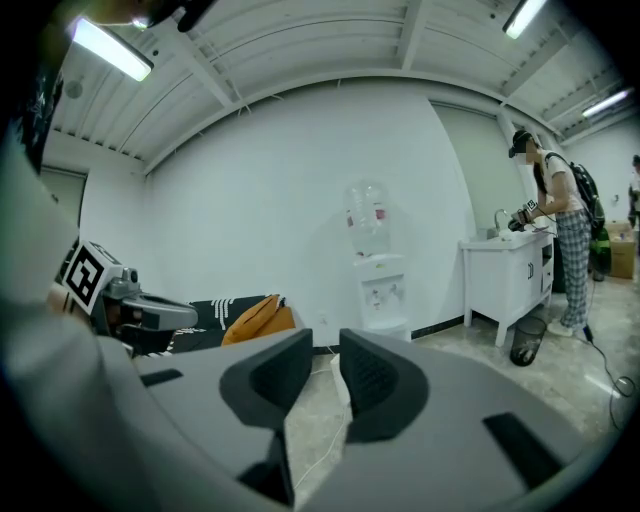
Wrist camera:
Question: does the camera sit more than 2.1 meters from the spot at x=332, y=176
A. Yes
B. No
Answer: B

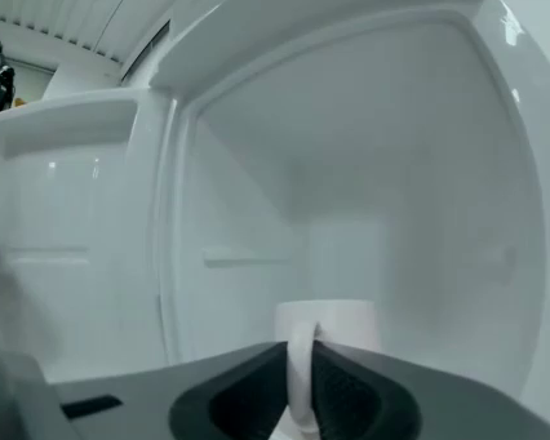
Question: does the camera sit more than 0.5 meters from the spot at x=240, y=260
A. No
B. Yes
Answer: A

